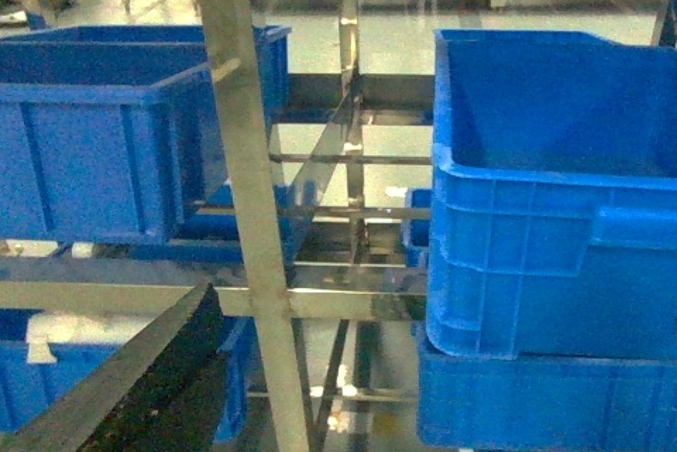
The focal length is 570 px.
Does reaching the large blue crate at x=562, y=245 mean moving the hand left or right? right
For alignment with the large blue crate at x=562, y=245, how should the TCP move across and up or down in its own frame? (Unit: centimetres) 10.2 cm right, 18.7 cm down
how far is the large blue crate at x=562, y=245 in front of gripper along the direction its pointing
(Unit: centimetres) 24.1 cm
